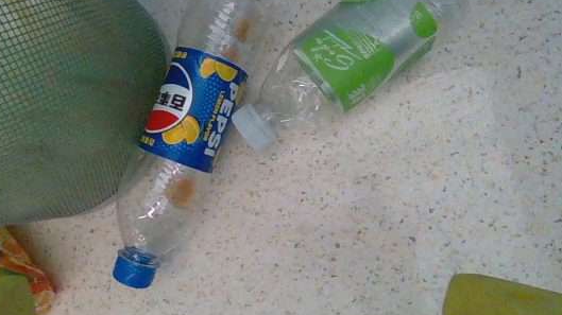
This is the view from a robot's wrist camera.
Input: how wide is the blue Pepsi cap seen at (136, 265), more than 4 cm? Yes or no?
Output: no
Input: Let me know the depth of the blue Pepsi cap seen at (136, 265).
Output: 292 mm
